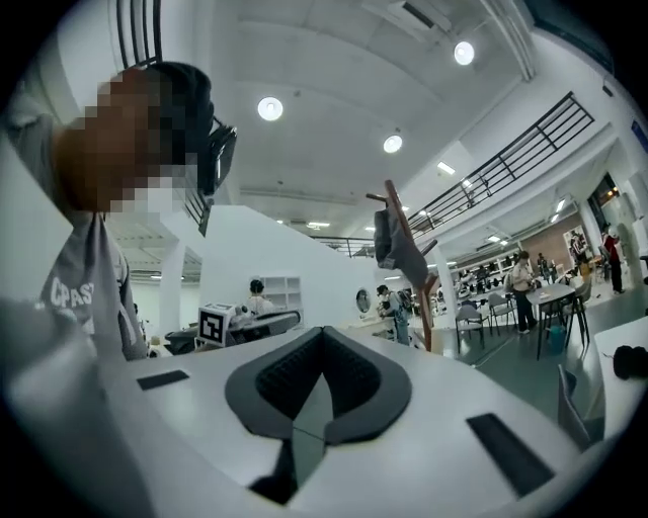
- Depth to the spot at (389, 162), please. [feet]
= 13.3
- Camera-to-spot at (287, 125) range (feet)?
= 9.9
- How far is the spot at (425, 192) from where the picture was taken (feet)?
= 14.9
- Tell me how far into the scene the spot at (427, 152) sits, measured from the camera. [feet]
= 11.5
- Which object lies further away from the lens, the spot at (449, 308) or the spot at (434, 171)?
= spot at (434, 171)
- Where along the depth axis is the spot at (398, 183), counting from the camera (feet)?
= 15.8
